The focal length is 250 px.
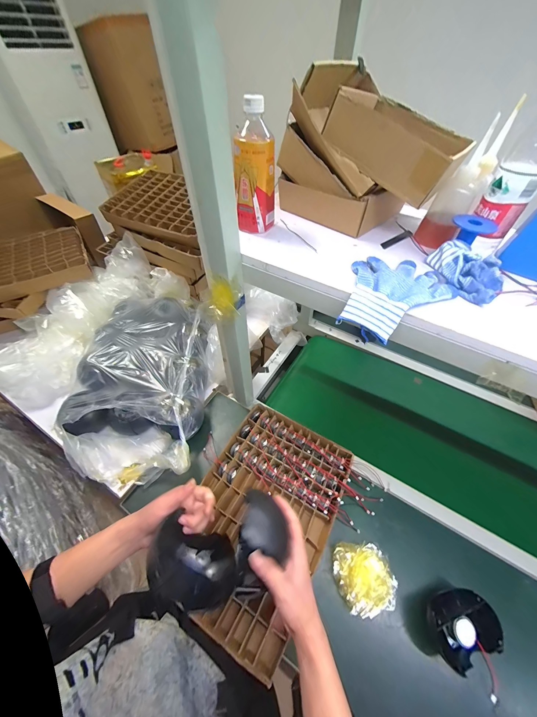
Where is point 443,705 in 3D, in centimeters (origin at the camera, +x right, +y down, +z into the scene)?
(31.3, 62.2, 45.3)

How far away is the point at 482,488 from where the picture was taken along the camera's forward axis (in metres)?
0.69

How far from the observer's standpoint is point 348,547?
1.814ft

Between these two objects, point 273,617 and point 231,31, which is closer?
point 231,31

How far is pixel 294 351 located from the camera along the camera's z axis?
107.1 cm

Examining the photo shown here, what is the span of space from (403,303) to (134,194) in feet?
3.71

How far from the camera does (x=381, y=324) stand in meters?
0.36

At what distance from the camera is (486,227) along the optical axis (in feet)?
1.31

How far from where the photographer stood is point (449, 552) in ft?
1.98

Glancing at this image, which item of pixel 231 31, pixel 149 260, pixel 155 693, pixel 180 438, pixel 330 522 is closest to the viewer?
pixel 155 693

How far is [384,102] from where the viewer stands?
0.50 m

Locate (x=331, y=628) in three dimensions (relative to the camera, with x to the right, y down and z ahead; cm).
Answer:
(13.0, 55.3, 51.8)

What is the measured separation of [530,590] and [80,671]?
2.757 feet

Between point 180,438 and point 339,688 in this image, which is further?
point 180,438

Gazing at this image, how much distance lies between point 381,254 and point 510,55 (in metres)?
0.60

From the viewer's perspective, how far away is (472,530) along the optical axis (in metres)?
0.63

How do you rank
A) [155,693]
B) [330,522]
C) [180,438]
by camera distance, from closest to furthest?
[155,693] < [330,522] < [180,438]

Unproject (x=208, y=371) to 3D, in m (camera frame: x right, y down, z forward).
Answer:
(-0.192, 0.042, 0.812)

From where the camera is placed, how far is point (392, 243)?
47.9 centimetres

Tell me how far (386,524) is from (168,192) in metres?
1.33

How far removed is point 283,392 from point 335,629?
61.6cm

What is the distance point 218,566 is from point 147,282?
1.01 metres
